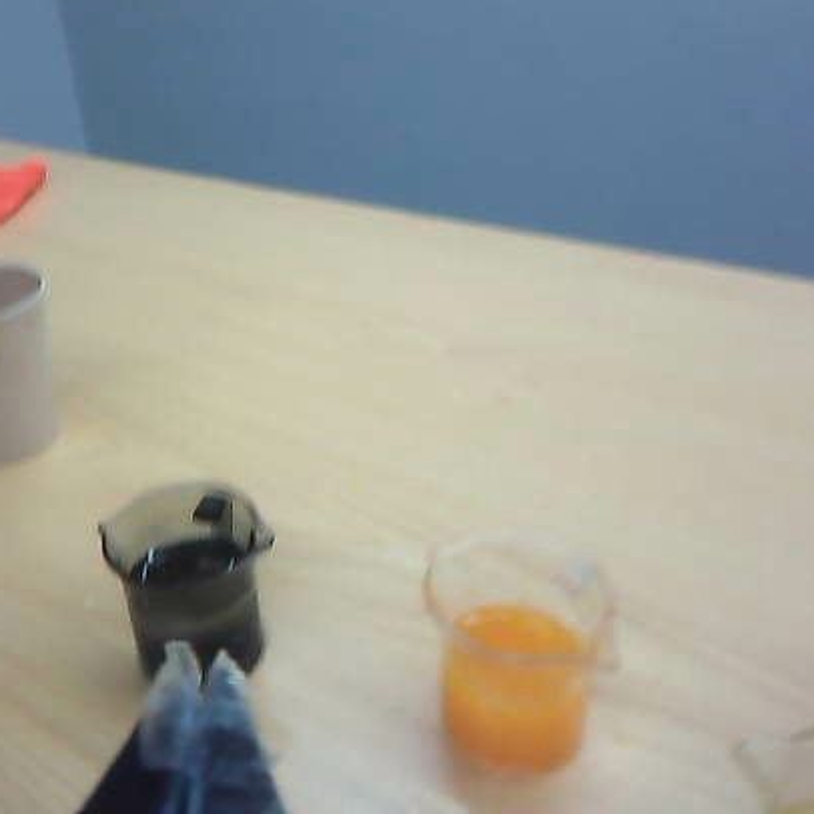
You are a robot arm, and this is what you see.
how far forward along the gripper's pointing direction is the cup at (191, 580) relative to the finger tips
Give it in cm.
16.9 centimetres
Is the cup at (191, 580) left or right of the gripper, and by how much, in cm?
Left: 2.9 centimetres
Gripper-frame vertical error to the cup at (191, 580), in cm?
Down: 16.5 centimetres
